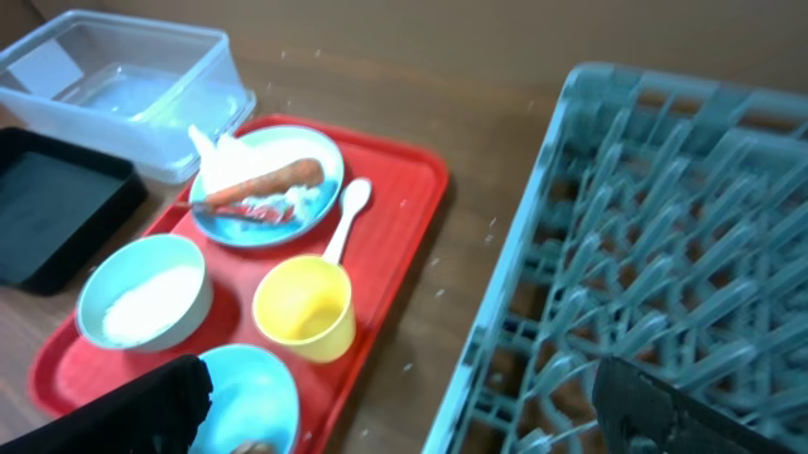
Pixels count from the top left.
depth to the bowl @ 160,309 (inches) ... 16.2
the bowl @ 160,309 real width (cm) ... 12.2
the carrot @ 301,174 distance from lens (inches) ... 18.1
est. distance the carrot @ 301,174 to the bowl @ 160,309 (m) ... 0.199
